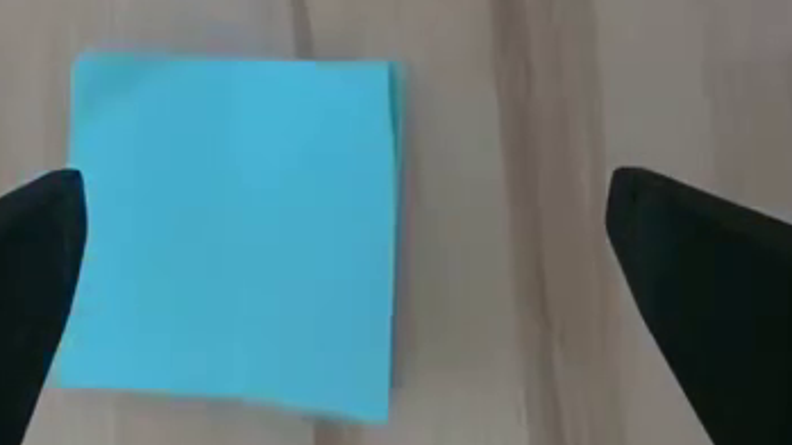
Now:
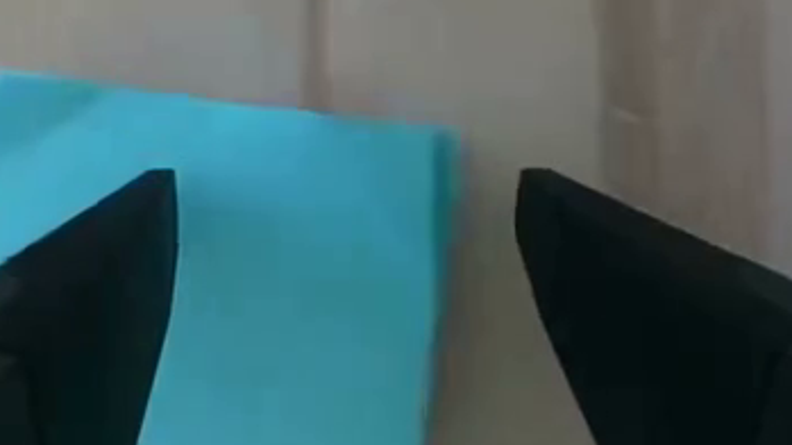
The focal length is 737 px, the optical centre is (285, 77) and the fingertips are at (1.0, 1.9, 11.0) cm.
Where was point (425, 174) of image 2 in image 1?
[383, 97]
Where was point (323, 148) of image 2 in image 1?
[315, 78]
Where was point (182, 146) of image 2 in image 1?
[216, 93]
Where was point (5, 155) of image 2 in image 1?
[103, 111]
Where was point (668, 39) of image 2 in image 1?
[532, 2]
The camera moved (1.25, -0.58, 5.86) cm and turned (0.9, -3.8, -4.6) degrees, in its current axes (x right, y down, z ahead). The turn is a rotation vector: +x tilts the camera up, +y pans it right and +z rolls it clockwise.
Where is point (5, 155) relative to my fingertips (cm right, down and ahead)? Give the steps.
In image 1: (103, 111)
Lens distortion: small
With the camera's turn undone = (103, 111) rotated by (-0.9, 3.8, 4.6) degrees = (151, 109)
Parallax in x = 151 − 5 = 146 px
Pixels from centre = 151 − 285 = -134 px
Depth = (focal length × move right − pixels from centre × move ahead) / parallax = (737 × 1.25 − (-134) × 5.86) / 146 = (921.25 − (-785.24)) / 146 = 1706.49 / 146 = 11.7 cm
Right of the camera = (x − centre x) × depth / focal length = (5 − 285) × 11.7 / 737 = -4.4 cm
Down from the camera = (y − centre y) × depth / focal length = (155 − 77) × 11.7 / 737 = 1.2 cm
Offset = (right, down, depth) − fingertips = (-4.4, 1.2, 11.7) − (1.0, 1.9, 11.0) = (-5.4, -0.7, 0.7) cm
Between the fingers? no
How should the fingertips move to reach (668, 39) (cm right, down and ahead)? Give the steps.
In image 1: (532, 2)
Lens distortion: small
With the camera's turn undone = (532, 2) rotated by (-0.9, 3.8, 4.6) degrees = (592, 34)
Parallax in x = 592 − 668 = -76 px
Pixels from centre = 592 − 285 = 307 px
Depth = (focal length × move right − pixels from centre × move ahead) / parallax = (737 × 1.25 − 307 × 5.86) / (-76) = (921.25 − 1799.02) / (-76) = -877.77 / (-76) = 11.5 cm
Right of the camera = (x − centre x) × depth / focal length = (668 − 285) × 11.5 / 737 = 6.0 cm
Down from the camera = (y − centre y) × depth / focal length = (39 − 77) × 11.5 / 737 = -0.6 cm
Offset = (right, down, depth) − fingertips = (6.0, -0.6, 11.5) − (1.0, 1.9, 11.0) = (5.0, -2.5, 0.5) cm
Between the fingers? no
